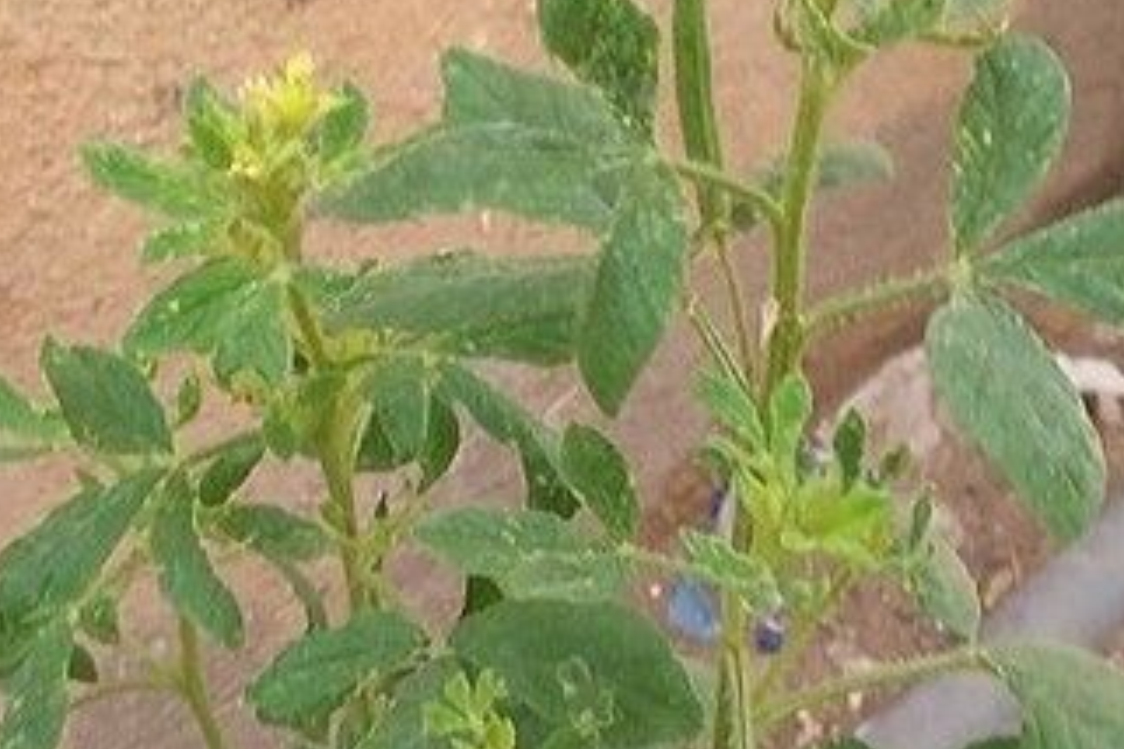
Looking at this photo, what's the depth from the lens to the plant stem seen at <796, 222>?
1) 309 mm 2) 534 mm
2)
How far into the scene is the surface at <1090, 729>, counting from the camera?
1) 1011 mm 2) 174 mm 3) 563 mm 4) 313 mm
3)
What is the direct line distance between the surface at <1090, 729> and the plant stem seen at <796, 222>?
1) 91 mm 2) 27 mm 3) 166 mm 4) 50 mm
1)
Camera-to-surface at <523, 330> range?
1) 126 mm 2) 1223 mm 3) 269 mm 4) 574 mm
4)
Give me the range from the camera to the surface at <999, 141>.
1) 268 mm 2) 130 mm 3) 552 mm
3)
